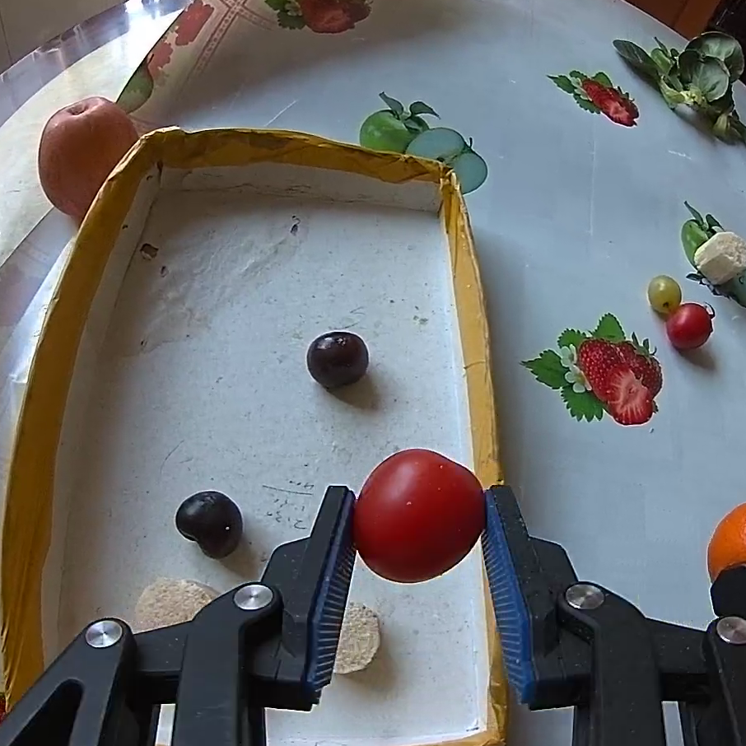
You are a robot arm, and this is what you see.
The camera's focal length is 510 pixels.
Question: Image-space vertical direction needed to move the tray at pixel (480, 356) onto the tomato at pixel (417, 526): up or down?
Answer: Down.

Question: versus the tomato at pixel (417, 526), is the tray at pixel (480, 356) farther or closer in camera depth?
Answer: Farther.

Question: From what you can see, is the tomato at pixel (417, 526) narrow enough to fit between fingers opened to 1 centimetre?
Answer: No.

